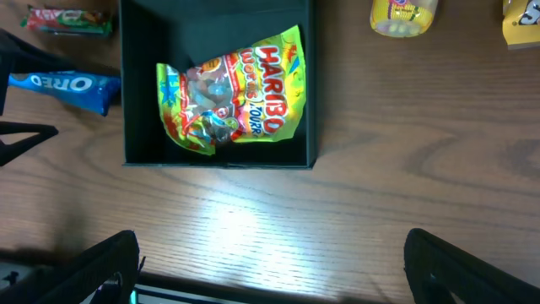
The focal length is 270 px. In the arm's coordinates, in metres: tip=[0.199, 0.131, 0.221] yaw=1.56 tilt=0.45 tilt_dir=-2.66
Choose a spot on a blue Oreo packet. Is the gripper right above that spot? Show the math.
Blue Oreo packet: pixel (85, 89)
Going straight down, the gripper lands at: (312, 174)
Gap right in the picture ≈ -0.284 m
Gap up in the picture ≈ 0.103 m
Picture right, in the arm's axes = (cos(yaw), sin(yaw)) = (cos(1.56), sin(1.56)) = (0.011, 1.000)
Picture up, in the arm's axes = (-sin(yaw), cos(yaw)) = (-1.000, 0.011)
Move = gap right · picture right + gap up · picture up = -0.284 · (0.011, 1.000) + 0.103 · (-1.000, 0.011) = (-0.106, -0.283) m
Goal = tip + move = (0.199, 0.131) + (-0.106, -0.283) = (0.093, -0.152) m
Length of the move = √((-0.106)² + (-0.283)²) = 0.302 m
Lined up (within 0.02 m)? 0.302 ≥ 0.02, so no
